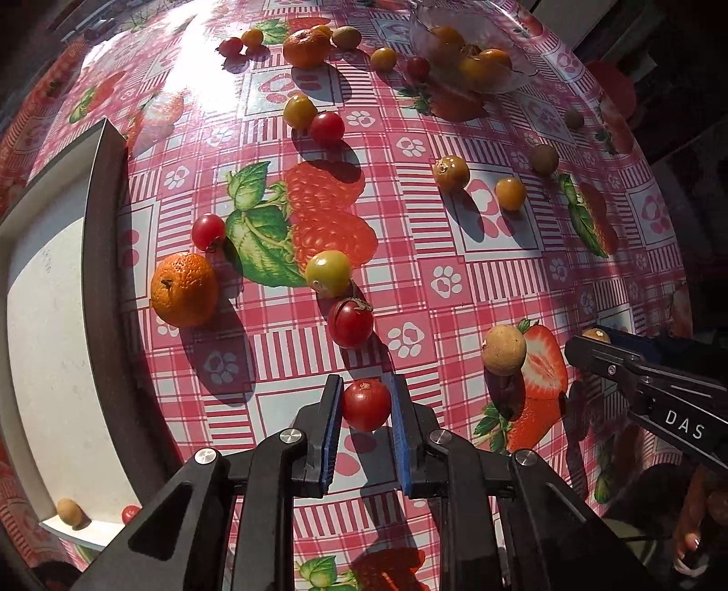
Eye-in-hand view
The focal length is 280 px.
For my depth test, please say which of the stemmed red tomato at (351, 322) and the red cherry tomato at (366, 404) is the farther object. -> the stemmed red tomato
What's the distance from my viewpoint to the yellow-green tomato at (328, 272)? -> 0.125 m
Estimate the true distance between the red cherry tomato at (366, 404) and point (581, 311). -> 0.180 m
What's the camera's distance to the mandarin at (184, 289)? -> 0.103 m
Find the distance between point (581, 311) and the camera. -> 0.168 m
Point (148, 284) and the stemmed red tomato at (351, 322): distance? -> 0.121 m
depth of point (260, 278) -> 0.137 m
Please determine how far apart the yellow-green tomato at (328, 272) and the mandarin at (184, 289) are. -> 0.066 m
